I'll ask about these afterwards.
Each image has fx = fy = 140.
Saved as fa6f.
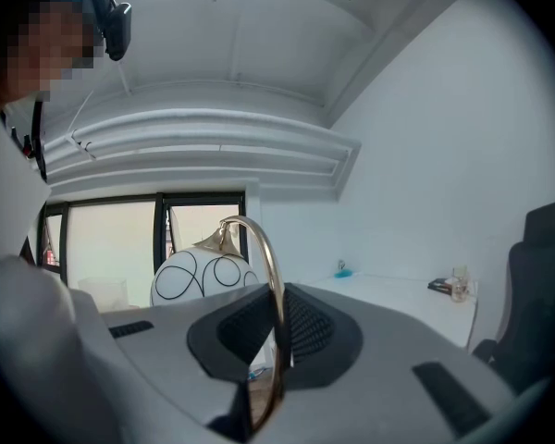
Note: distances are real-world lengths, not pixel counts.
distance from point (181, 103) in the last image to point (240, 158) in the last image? Around 0.99 meters
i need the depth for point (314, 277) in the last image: Around 1.32 meters
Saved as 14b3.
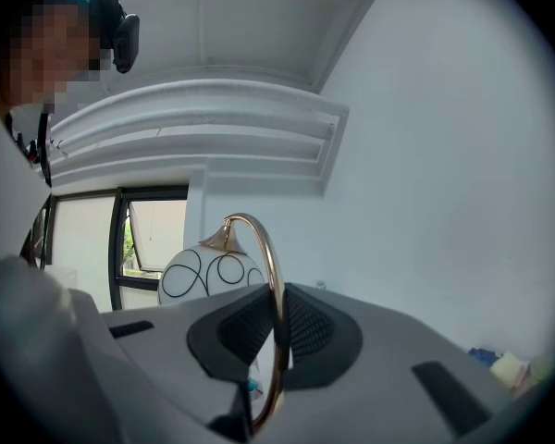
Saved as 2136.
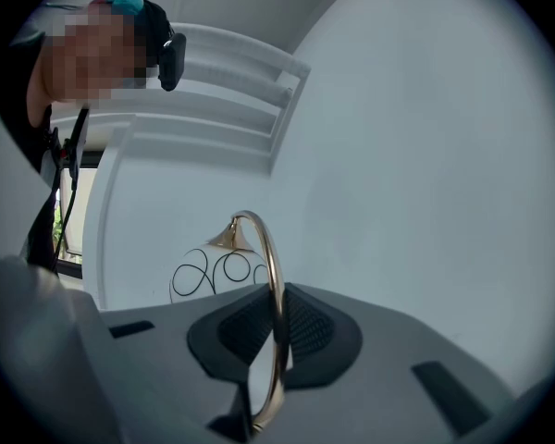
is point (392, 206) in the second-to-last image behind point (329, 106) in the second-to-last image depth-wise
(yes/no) No
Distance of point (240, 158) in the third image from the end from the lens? Around 1.24 meters
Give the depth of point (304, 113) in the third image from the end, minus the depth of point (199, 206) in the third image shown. 0.86 meters
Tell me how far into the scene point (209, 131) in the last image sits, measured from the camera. Around 0.73 meters
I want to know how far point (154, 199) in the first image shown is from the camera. Around 1.16 meters
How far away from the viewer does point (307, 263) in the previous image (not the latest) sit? Around 0.99 meters
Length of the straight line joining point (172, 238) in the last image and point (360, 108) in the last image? Around 0.91 meters
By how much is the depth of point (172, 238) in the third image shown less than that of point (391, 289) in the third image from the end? 0.16 meters
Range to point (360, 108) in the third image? Around 0.31 meters
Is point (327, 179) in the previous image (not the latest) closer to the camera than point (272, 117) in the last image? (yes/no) No
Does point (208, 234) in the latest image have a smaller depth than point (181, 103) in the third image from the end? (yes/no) Yes
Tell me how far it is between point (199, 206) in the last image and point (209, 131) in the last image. Around 0.49 meters
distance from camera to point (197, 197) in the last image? Around 0.66 meters
